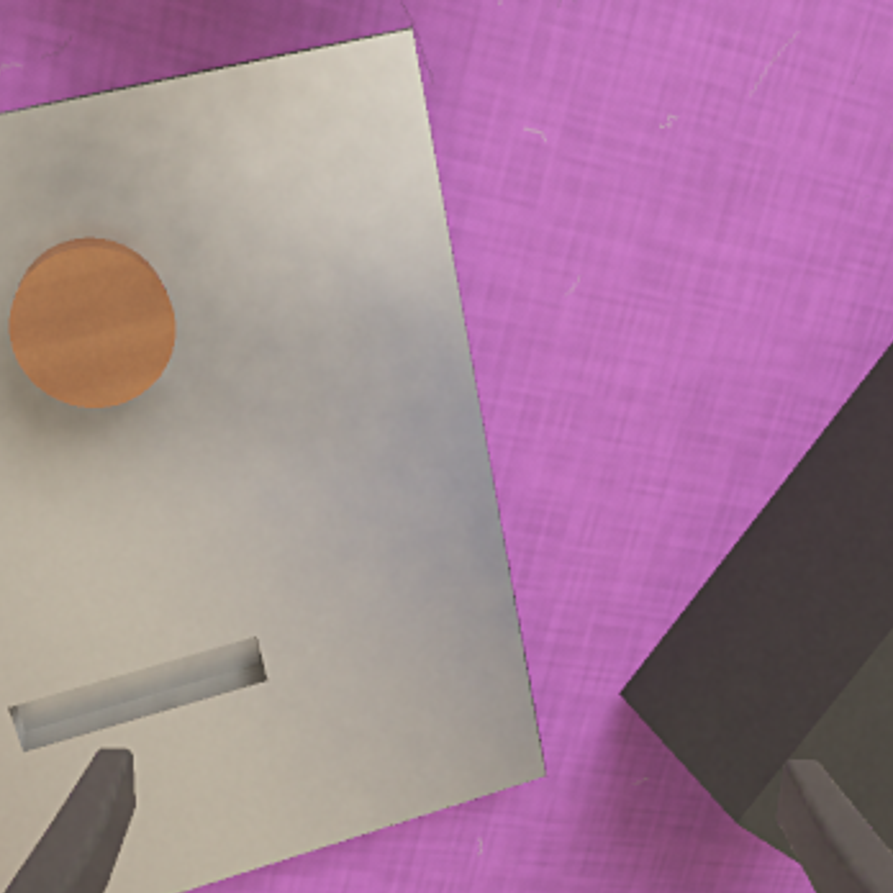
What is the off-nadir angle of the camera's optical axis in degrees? 23 deg
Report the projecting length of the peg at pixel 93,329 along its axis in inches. 0.6in
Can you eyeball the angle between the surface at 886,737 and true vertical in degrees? 90 deg
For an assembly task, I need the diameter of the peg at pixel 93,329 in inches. 1.1in
